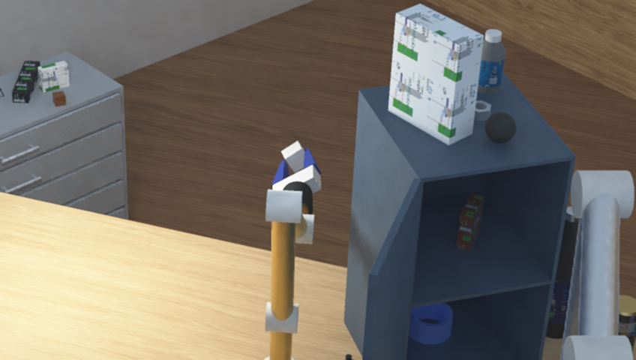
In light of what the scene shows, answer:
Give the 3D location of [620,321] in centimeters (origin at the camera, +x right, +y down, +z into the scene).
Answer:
(61.4, 28.7, 291.0)

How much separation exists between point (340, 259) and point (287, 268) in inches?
71.68

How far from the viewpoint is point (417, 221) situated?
252.0 centimetres

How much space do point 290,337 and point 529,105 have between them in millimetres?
644

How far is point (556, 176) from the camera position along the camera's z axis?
262.3cm

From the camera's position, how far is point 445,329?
116.61 inches

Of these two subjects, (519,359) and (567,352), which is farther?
(519,359)

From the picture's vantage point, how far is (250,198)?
4727 millimetres

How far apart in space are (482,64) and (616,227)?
0.435m

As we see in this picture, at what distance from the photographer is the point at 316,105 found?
5247 mm

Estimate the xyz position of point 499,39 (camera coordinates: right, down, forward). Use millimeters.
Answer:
(338, -263, 2680)

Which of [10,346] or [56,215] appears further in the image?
[56,215]

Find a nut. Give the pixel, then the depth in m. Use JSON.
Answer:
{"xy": [481, 111], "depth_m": 2.634}

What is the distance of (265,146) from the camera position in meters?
4.997

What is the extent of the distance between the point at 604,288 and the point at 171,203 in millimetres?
2519

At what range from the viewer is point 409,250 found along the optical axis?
2502 millimetres

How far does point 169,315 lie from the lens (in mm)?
3025

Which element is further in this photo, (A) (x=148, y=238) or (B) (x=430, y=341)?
(A) (x=148, y=238)
